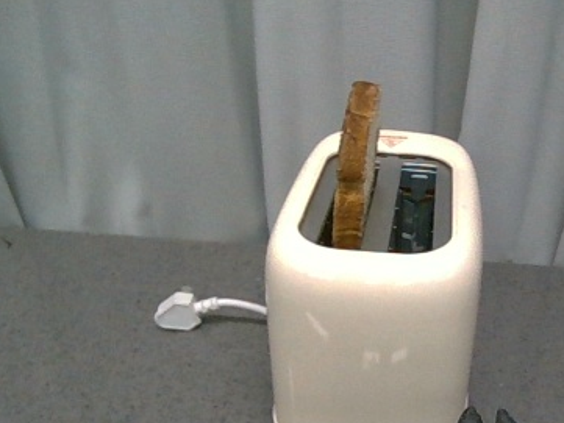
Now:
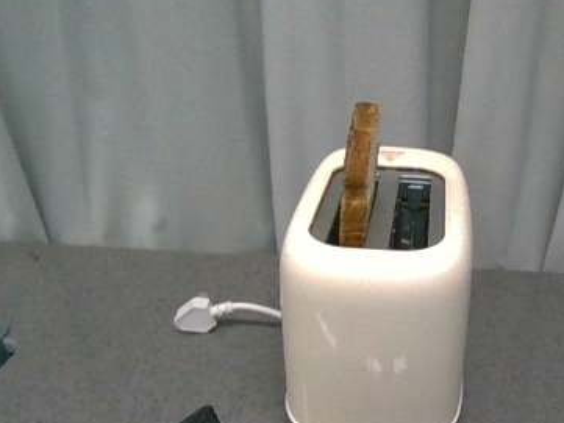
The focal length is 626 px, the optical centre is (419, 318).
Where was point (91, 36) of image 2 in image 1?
[64, 2]
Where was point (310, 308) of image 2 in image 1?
[299, 313]
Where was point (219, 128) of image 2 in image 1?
[206, 107]
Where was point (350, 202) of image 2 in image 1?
[345, 197]
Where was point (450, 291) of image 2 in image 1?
[457, 298]
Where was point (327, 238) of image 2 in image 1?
[319, 236]
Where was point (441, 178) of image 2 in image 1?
[448, 167]
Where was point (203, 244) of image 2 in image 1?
[190, 231]
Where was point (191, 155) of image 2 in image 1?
[176, 135]
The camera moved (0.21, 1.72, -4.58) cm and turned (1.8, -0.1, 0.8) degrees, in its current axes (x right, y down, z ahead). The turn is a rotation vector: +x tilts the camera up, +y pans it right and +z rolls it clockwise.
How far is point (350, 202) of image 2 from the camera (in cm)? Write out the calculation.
Match in image 1: (345, 197)
Lens distortion: small
Without the rotation = (345, 197) rotated by (-1.8, 0.1, -0.8) degrees = (345, 218)
Parallax in y = 218 - 202 = 16 px
Pixels from centre = 218 - 318 = -100 px
Depth = (focal length * move down - pixels from centre * move ahead) / parallax = (626 * 1.72 - (-100) * (-4.58)) / 16 = (1076.72 - 458) / 16 = 618.72 / 16 = 38.7 cm
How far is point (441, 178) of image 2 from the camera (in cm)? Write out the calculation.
Match in image 1: (448, 167)
Lens distortion: small
Without the rotation = (448, 167) rotated by (-1.8, 0.1, -0.8) degrees = (447, 187)
Parallax in y = 187 - 178 = 9 px, too small to triangulate
Depth by eye ≈ 49.7 cm
